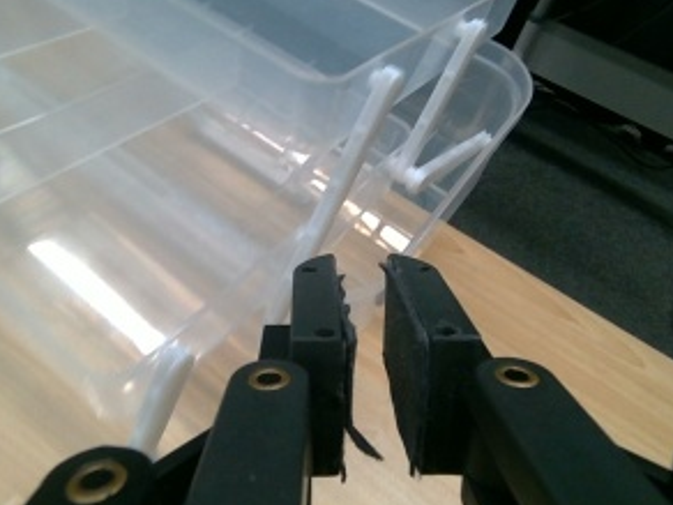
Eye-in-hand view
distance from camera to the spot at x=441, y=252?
0.38 m
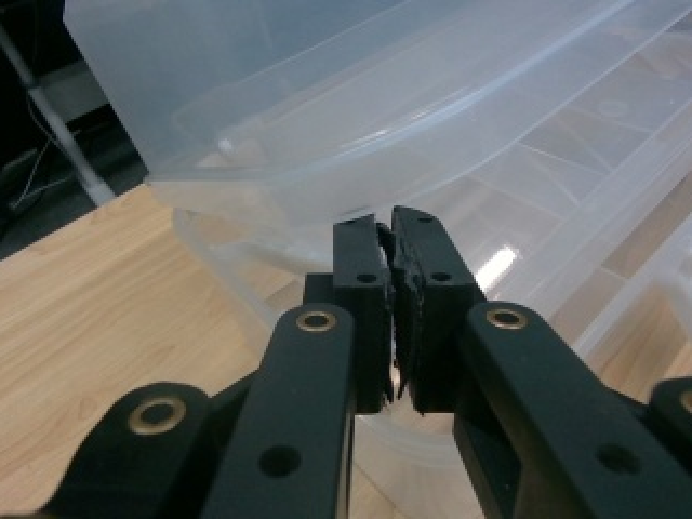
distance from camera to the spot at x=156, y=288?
0.34 m
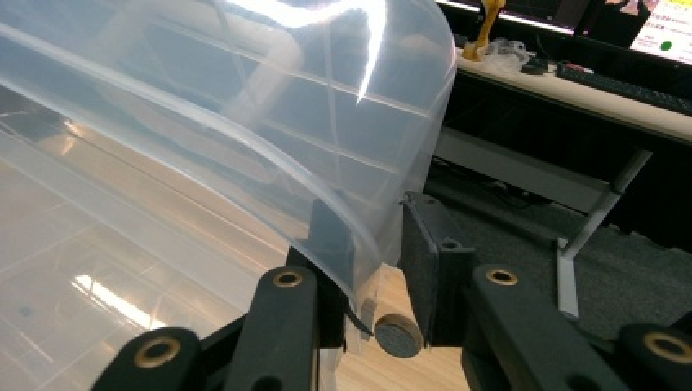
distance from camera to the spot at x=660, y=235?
1.67 m
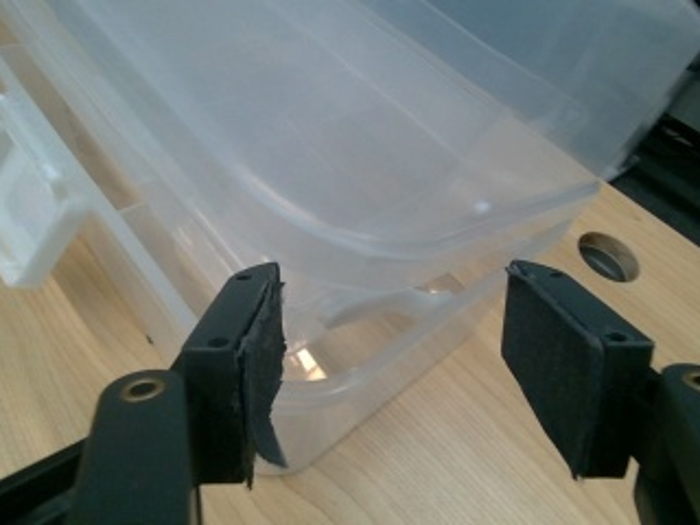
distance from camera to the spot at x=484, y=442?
0.25 m
